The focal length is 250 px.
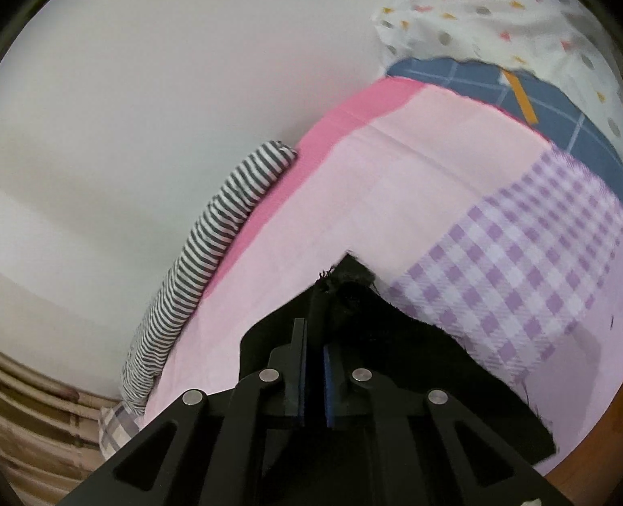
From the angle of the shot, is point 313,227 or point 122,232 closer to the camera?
point 313,227

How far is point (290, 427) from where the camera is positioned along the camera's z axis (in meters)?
0.062

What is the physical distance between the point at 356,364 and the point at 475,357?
4.81 inches

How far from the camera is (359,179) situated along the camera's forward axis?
12.43 inches

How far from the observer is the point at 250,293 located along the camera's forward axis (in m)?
0.384

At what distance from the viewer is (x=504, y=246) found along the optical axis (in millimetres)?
158

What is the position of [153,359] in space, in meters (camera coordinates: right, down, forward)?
(-0.436, 0.287, 0.534)

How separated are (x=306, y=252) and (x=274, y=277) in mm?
65

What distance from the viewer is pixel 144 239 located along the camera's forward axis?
1.781 feet

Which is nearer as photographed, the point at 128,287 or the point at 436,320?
the point at 436,320

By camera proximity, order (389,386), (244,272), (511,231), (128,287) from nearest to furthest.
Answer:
(389,386)
(511,231)
(244,272)
(128,287)

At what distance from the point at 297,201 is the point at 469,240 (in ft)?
0.902

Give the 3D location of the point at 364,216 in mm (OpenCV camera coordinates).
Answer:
(61, -43, 283)

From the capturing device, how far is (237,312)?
0.390m

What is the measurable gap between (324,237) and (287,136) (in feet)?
1.125

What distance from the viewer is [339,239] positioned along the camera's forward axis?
11.64 inches

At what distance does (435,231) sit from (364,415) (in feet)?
0.630

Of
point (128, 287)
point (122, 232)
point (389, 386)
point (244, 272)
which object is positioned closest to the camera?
point (389, 386)

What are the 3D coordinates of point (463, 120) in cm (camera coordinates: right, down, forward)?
(20.9, -18.5, 26.1)

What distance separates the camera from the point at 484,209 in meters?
0.181

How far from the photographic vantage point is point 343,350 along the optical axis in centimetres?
9.4

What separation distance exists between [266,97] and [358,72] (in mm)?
238

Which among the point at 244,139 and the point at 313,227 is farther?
the point at 244,139
